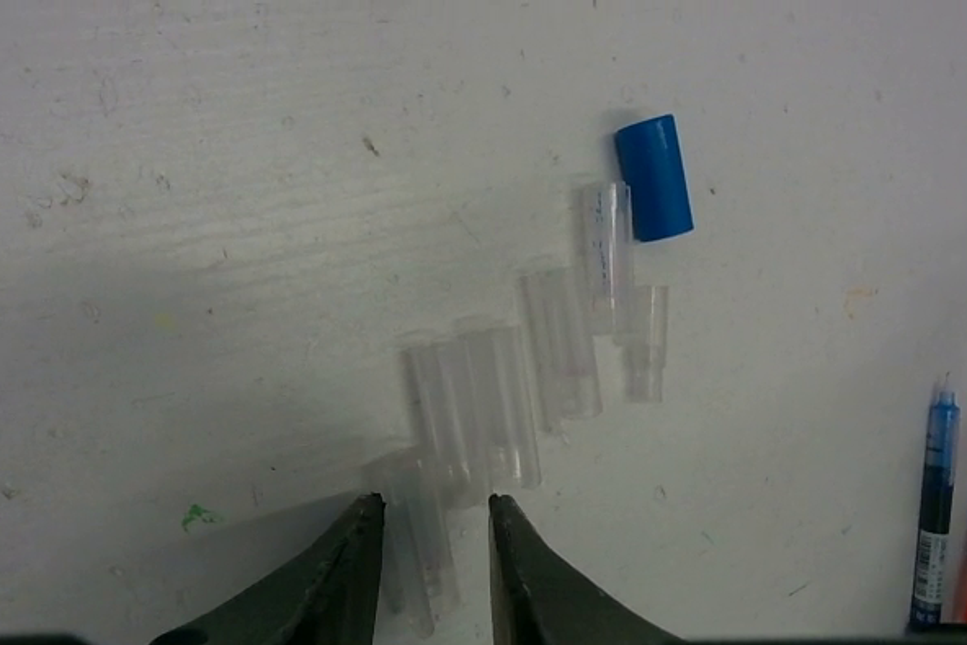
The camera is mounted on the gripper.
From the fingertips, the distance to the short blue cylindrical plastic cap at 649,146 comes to 4 in.
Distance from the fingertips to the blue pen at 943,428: 9 in.
